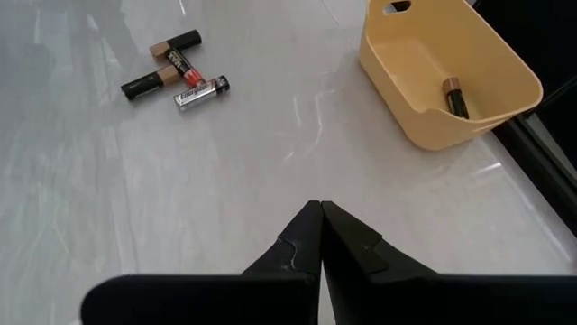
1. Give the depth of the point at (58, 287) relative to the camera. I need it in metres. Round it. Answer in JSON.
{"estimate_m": 0.18}
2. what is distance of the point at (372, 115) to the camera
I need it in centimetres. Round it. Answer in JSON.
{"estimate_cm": 28}
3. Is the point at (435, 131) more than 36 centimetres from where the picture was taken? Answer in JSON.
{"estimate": false}
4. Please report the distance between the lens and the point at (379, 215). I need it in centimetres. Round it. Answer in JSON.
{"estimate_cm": 23}
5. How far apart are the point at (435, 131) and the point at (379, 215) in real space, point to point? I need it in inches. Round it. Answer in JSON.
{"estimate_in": 3}
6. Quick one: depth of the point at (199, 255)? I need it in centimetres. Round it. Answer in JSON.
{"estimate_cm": 20}
